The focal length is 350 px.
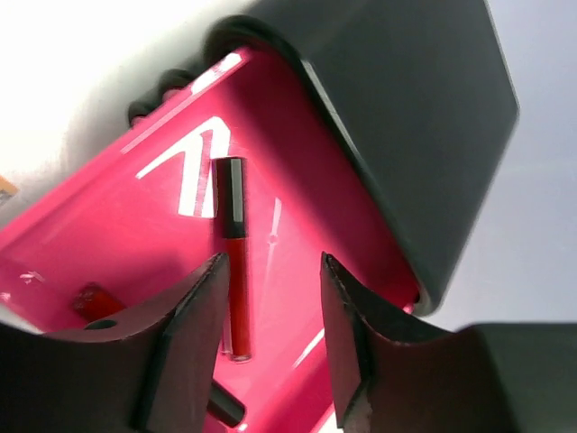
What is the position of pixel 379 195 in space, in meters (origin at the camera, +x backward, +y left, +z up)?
(-0.161, -0.041, 0.012)

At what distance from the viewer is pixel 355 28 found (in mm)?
152

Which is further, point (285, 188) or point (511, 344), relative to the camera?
point (285, 188)

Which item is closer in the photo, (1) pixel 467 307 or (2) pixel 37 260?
(2) pixel 37 260

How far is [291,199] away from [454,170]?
0.099 metres

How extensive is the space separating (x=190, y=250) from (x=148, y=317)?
9.0cm

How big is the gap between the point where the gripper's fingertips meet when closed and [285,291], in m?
0.056

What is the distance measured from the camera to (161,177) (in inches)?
6.20

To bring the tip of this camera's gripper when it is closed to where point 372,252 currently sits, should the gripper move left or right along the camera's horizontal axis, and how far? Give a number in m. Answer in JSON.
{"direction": "right", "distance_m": 0.053}

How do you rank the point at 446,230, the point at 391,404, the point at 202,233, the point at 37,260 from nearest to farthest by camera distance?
the point at 391,404 < the point at 37,260 < the point at 202,233 < the point at 446,230

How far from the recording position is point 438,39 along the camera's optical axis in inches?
7.79

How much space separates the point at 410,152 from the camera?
177 millimetres

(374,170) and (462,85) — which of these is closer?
(374,170)

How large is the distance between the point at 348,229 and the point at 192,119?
0.328 feet

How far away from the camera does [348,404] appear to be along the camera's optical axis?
0.280ft

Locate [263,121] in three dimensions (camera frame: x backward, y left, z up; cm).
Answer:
(-17.0, 1.2, 4.8)

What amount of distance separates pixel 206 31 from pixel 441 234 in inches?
10.23

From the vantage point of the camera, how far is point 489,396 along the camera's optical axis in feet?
0.108

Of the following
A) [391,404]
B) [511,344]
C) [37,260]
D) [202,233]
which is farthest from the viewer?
[202,233]

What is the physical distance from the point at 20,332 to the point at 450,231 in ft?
0.670

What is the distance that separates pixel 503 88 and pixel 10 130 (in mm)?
338

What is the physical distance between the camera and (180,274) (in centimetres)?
16.8

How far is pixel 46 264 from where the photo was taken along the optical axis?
13.6cm

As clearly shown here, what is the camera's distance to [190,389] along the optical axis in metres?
0.095

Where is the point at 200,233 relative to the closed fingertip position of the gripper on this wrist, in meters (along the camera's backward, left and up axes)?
(-0.021, 0.036, 0.011)

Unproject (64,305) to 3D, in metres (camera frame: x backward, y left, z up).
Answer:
(-0.141, 0.091, -0.034)

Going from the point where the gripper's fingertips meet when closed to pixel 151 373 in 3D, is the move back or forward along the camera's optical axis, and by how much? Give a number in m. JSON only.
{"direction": "back", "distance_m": 0.081}
